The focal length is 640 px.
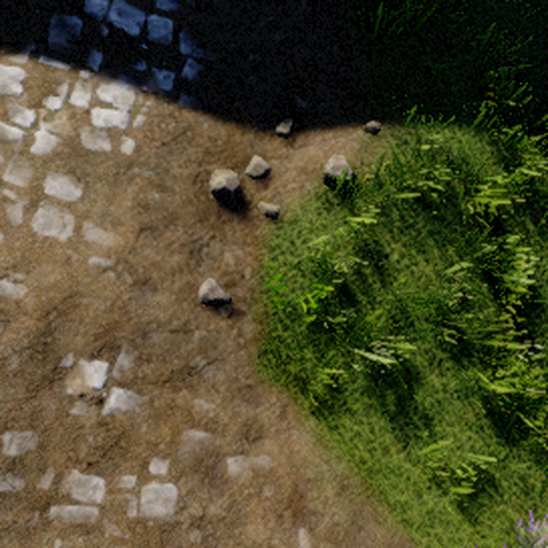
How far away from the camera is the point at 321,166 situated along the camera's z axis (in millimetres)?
6132

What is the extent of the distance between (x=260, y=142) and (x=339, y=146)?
0.78m

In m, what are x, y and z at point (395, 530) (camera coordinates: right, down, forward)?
(1.02, 2.17, 5.60)

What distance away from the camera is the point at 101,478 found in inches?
193

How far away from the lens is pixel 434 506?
5.85 m

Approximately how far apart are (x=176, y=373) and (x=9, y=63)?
3019 mm

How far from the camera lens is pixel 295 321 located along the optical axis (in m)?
5.97

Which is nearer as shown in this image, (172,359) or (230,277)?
(172,359)

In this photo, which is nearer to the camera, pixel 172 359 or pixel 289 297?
pixel 172 359

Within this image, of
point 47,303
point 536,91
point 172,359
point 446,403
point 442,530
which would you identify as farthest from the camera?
point 536,91

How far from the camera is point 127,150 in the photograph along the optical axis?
221 inches

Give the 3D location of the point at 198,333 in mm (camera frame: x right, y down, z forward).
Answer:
(-654, 497, 5474)

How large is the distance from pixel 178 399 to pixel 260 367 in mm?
820

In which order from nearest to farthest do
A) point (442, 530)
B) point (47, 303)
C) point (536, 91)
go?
point (47, 303) < point (442, 530) < point (536, 91)

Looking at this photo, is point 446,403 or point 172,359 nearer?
point 172,359

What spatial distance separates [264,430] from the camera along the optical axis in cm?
554

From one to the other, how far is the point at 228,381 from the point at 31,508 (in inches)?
70.5

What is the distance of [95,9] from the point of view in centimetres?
577

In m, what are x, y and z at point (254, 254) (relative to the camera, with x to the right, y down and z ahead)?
(-0.19, -0.19, 5.99)

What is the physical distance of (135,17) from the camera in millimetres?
5909

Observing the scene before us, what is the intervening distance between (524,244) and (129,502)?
180 inches

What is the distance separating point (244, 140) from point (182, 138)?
64 cm

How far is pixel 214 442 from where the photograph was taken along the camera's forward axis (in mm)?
5313
